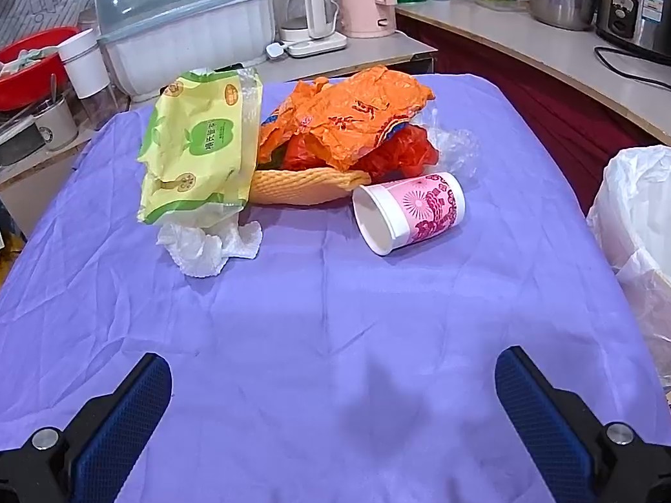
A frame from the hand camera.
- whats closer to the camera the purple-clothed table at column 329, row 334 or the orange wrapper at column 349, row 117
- The purple-clothed table.
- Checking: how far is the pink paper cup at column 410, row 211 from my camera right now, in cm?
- 31.7 cm.
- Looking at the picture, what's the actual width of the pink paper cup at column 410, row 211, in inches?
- 2.2 in.
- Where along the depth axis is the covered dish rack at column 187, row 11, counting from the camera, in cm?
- 67.1 cm.
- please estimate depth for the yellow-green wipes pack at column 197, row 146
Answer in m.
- 0.328 m.
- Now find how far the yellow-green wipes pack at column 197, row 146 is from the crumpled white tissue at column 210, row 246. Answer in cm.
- 8.8 cm.
